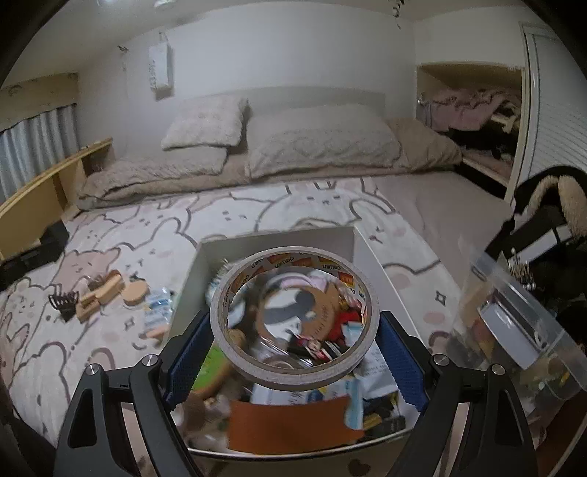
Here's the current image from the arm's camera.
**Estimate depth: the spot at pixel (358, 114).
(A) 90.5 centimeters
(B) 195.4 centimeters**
(A)

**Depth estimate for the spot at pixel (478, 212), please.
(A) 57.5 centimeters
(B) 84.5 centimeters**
(A)

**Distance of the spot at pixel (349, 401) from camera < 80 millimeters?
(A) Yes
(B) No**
(B)

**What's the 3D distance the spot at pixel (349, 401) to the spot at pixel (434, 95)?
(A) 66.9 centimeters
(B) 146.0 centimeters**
(B)

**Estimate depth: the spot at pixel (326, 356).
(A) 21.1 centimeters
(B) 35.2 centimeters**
(A)

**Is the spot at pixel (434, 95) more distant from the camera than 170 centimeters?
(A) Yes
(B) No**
(B)

